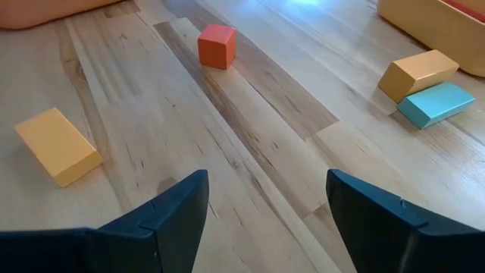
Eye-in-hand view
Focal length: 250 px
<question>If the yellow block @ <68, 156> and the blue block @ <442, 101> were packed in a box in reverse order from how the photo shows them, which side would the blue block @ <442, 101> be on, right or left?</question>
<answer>left</answer>
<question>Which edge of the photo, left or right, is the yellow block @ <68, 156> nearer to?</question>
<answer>left</answer>
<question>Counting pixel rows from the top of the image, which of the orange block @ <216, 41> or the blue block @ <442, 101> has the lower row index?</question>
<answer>the orange block</answer>
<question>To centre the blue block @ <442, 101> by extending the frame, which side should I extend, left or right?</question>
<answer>right</answer>
